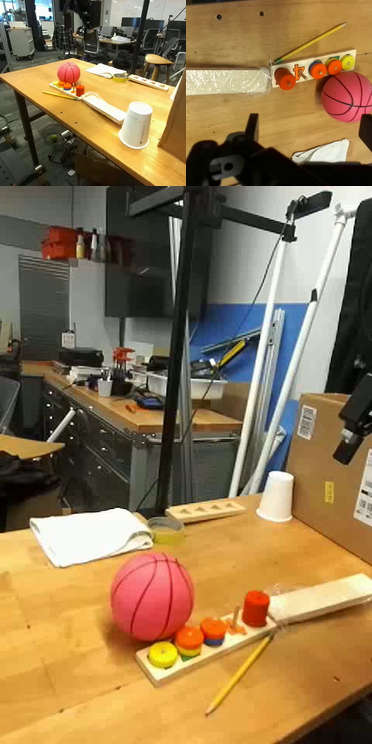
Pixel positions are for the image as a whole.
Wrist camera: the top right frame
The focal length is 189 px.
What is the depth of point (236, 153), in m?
0.108
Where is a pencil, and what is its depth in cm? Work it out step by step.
Pixel: (312, 42)
Endpoints: (274, 62), (346, 23)
Size in the image = √((346 − 274)² + (62 − 23)²) = 82 px
True size ≈ 18.2 cm
Distance = focal length × true size ÷ size in the image = 189 × 18.2 ÷ 82 = 41.9 cm
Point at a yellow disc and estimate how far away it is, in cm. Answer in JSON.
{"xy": [348, 62], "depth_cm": 45.0}
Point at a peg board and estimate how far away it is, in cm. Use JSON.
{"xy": [307, 61], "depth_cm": 42.6}
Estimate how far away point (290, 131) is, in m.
0.529
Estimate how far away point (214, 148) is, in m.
0.105
